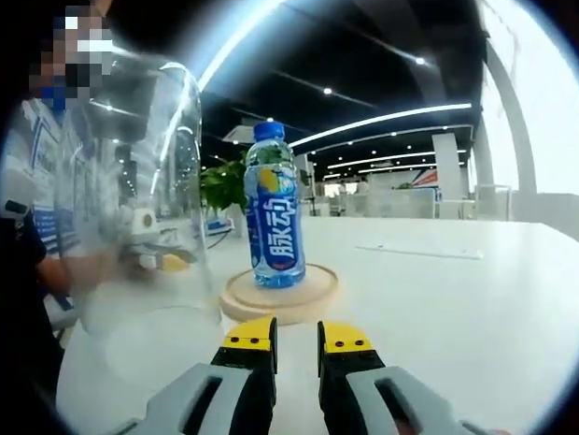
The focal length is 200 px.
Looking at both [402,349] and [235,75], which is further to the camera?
[235,75]

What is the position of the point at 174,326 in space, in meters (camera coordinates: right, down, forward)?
(-0.126, 0.115, 0.162)

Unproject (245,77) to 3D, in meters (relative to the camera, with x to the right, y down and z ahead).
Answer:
(-0.690, -2.114, 2.389)

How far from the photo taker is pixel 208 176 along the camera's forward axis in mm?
597

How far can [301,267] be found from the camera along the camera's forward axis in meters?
0.243

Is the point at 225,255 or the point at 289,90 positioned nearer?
the point at 225,255

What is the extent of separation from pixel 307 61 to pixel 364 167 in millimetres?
3395

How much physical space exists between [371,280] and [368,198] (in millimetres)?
1054

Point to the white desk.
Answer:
(477, 311)

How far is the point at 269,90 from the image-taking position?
2775 mm

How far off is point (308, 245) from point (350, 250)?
125 mm

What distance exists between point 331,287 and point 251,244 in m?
0.112

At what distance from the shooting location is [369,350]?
0.218 ft

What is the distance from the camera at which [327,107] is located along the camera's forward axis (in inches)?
128.99

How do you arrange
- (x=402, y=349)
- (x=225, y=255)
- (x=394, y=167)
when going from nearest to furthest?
(x=402, y=349) → (x=225, y=255) → (x=394, y=167)

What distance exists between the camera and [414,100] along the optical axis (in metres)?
2.612

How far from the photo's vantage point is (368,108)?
3.200 metres

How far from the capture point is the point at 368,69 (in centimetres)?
214.2
